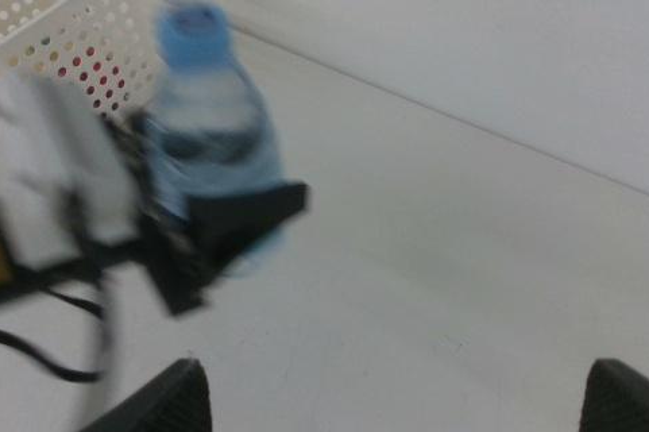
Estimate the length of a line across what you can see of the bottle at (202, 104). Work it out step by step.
Actual span ≈ 5.7 cm
Edges: (146, 125), (254, 85)
Span in pixels = √((254 − 146)² + (125 − 85)²) = 115 px
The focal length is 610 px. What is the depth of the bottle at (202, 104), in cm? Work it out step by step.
Distance from the camera = focal length × actual span / span in pixels = 610 × 5.7 / 115 = 30.2 cm
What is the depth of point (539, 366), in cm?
43.9
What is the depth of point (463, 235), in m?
0.510
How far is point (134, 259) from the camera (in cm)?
28.3
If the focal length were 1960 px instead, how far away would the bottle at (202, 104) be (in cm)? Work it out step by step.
Distance from the camera = focal length × actual span / span in pixels = 1960 × 5.7 / 115 = 97.1 cm
